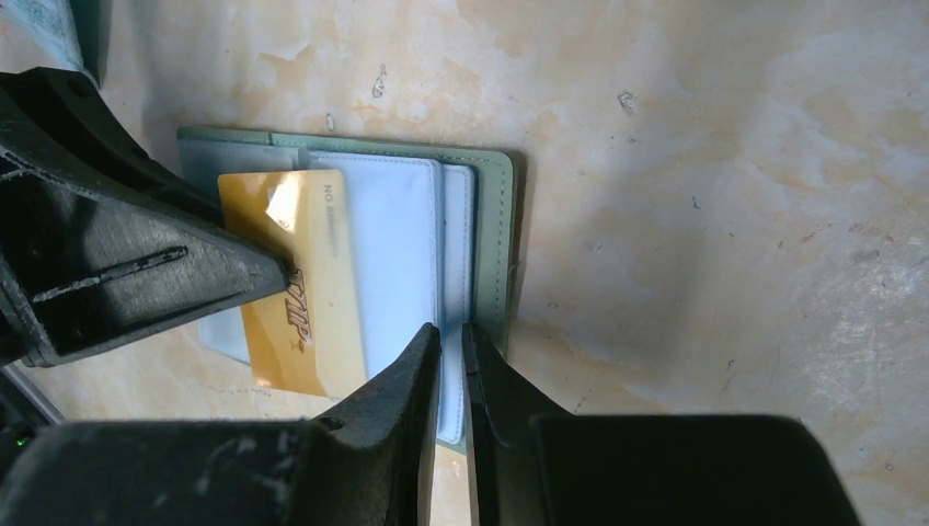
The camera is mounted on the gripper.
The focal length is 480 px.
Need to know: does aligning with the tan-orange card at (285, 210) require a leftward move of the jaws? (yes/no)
Yes.
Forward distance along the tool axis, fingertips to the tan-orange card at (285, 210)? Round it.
4 cm.
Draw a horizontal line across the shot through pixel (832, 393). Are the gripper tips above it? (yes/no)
Yes.
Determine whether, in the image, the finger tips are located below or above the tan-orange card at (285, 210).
Below.
